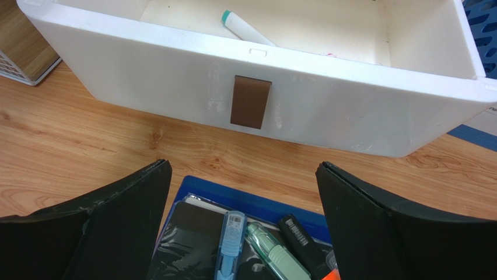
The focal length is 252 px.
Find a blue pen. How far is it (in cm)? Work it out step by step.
Position in the image: (229, 246)
Edge pixels: (219, 244), (242, 248)
Size in pixels = sqrt((242 - 219)^2 + (248 - 244)^2) = 23 px
Real size ≈ 2.4 cm
Distance from the camera = focal length * real size / size in pixels = 252 * 2.4 / 23 = 26.3 cm
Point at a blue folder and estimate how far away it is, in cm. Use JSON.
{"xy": [251, 201], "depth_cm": 31.7}
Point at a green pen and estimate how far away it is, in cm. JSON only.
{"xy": [274, 254], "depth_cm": 26.5}
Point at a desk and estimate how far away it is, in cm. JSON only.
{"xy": [88, 134], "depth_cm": 34.4}
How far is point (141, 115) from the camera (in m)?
0.364
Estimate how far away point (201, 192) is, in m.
0.318
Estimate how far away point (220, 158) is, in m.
0.343
